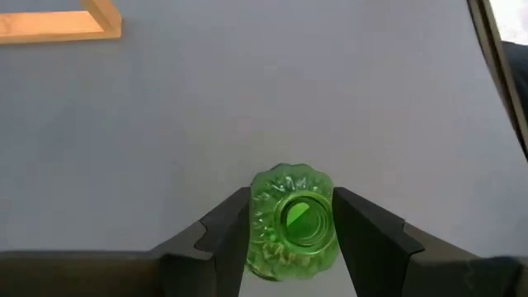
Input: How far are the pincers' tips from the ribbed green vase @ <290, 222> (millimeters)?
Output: 10 mm.
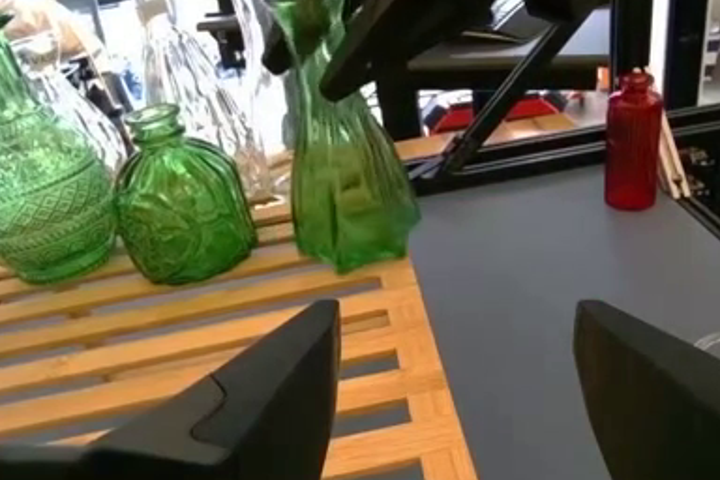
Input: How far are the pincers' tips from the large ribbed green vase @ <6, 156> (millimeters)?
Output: 272 mm.
